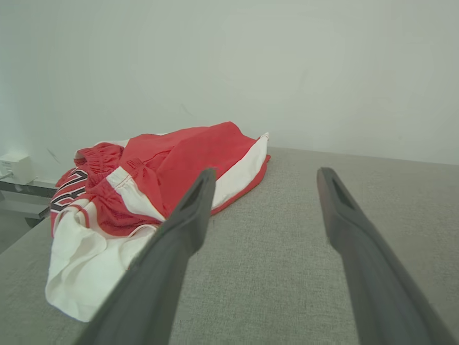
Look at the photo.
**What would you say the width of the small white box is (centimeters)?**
9.7

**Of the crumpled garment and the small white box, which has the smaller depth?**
crumpled garment

